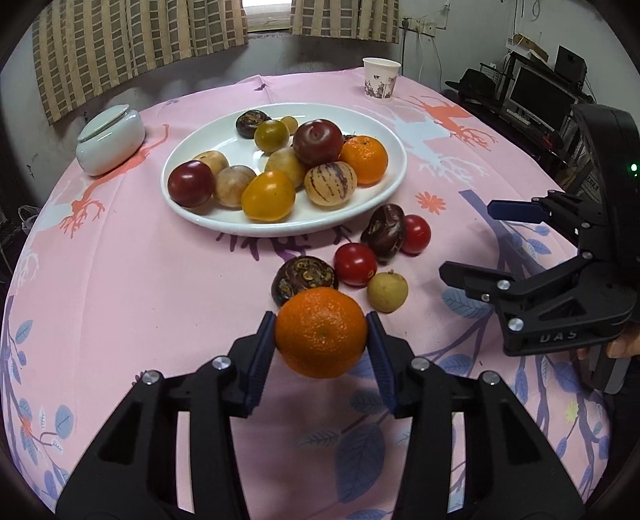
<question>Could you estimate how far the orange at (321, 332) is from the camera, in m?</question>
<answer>0.099 m</answer>
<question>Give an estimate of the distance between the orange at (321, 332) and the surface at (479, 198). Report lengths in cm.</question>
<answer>25.4 cm</answer>
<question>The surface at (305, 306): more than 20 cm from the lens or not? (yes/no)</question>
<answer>No</answer>
